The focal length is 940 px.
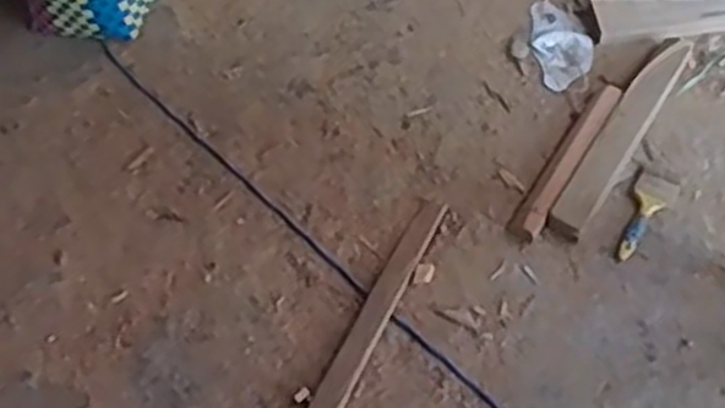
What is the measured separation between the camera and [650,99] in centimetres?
174.2

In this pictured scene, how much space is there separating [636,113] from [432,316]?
22.41 inches

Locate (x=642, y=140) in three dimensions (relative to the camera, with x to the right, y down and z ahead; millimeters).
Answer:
(522, -118, 1699)

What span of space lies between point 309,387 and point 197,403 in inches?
6.98

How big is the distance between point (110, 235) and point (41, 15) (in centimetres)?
55.0

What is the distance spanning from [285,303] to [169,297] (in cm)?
20.1

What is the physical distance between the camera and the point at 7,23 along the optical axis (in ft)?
6.595

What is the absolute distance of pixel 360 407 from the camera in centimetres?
145.5

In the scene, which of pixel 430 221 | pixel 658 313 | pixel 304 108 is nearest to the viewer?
pixel 658 313

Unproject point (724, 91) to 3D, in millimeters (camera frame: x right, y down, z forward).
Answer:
(709, -220, 1768)

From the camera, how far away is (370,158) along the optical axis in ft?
5.691

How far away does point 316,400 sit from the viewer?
4.794 feet

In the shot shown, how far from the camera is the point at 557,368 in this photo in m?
1.463

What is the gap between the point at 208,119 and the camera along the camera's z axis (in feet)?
5.963

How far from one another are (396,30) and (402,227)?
1.619 ft

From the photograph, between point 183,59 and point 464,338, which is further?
point 183,59

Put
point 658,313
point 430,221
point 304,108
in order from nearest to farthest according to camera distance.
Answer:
point 658,313 → point 430,221 → point 304,108

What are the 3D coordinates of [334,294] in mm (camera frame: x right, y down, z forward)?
(-43, 150, 1583)

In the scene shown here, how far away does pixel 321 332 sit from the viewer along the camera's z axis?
5.046ft

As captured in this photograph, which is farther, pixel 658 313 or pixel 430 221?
pixel 430 221

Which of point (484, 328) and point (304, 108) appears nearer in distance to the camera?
point (484, 328)

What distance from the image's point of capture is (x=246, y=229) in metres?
1.669

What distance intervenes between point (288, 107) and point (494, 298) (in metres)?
0.568
